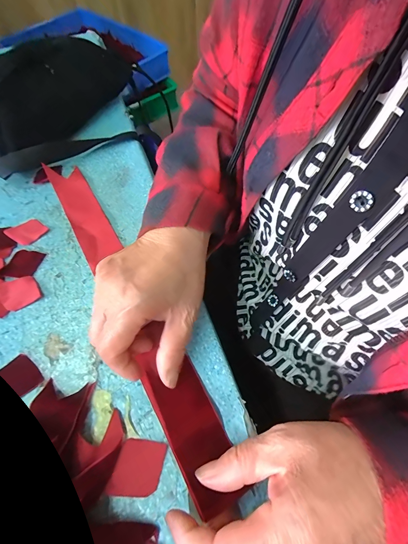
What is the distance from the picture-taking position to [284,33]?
0.138 m

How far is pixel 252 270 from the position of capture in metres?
0.325

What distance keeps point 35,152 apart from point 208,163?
0.239 meters

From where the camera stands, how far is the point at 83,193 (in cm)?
33.4

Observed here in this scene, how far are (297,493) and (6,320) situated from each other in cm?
27.3

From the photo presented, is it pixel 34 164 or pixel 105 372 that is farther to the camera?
pixel 34 164

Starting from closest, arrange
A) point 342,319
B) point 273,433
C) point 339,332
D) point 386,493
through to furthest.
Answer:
point 386,493
point 273,433
point 342,319
point 339,332

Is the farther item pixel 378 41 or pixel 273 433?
pixel 273 433

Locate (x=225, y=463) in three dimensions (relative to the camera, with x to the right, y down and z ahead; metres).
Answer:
(0.014, 0.123, 0.172)

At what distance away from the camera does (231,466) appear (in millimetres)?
169

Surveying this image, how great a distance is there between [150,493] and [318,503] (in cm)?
12.0

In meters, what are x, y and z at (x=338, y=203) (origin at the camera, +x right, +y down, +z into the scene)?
(0.083, -0.042, 0.165)

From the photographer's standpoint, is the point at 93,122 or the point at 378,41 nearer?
the point at 378,41

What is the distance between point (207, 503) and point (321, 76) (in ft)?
0.857

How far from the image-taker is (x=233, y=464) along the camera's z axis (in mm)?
169

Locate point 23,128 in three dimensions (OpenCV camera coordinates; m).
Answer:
(-0.279, -0.221, 0.413)

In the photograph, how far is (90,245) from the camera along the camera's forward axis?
300 mm

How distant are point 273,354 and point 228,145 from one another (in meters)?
0.225

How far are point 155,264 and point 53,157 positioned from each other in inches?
10.39

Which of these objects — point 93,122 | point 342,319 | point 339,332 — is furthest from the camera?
point 93,122

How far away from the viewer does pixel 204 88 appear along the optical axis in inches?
10.80

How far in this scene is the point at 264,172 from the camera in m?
0.190

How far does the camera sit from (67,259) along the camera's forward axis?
11.45 inches
